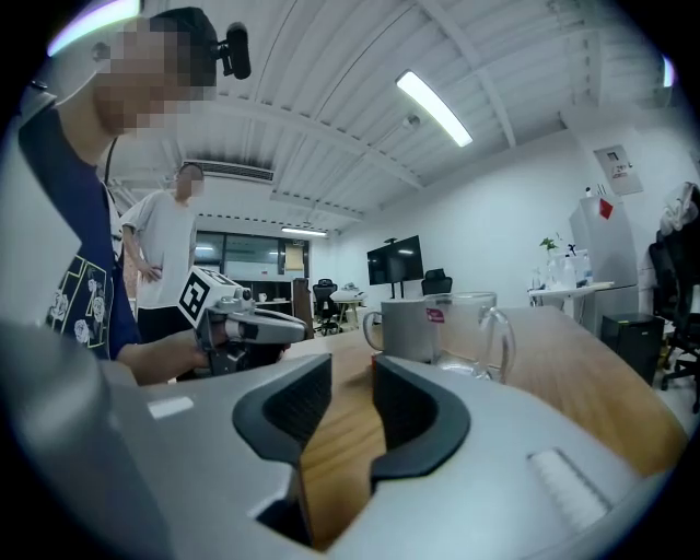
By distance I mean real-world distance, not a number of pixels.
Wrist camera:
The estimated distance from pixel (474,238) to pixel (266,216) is 15.3 ft.
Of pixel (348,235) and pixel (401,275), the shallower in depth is pixel (401,275).
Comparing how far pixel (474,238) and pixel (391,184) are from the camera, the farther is pixel (391,184).
